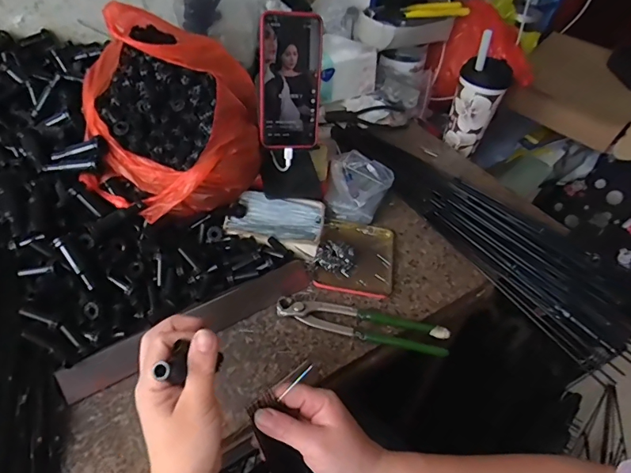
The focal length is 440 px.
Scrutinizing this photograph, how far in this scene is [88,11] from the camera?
2.326 feet

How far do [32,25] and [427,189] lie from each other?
0.665 metres

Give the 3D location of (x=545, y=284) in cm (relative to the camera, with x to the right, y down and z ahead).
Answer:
(29.4, 6.1, 57.0)

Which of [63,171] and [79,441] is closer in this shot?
[79,441]

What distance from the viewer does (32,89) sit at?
0.618 meters

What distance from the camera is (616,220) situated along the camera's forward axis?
3.974ft

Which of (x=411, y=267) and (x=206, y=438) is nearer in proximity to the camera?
(x=206, y=438)

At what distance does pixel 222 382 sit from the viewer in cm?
45.7

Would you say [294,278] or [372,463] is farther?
[294,278]

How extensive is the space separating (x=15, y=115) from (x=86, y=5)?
0.753 feet

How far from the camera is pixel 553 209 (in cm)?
133.0

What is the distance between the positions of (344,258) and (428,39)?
566mm

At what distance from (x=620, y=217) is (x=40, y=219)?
1333mm

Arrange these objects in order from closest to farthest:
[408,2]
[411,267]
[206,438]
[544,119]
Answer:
[206,438] → [411,267] → [408,2] → [544,119]

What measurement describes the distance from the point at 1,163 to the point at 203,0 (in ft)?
1.217

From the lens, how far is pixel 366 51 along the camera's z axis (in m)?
0.794

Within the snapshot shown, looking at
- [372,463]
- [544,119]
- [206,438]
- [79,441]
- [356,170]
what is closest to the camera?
[206,438]

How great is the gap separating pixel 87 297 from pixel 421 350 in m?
0.372

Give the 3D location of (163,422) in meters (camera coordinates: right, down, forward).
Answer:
(-0.105, 0.129, 0.303)

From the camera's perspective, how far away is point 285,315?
51.8 centimetres

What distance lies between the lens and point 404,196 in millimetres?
684

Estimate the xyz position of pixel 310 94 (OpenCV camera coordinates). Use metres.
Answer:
(-0.006, -0.184, 0.574)

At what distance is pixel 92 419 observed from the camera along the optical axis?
426 millimetres
